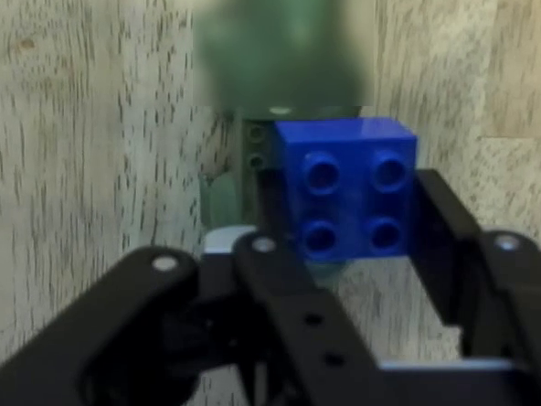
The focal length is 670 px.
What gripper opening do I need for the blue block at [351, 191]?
roughly 31 mm
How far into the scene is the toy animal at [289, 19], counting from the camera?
roughly 169 mm
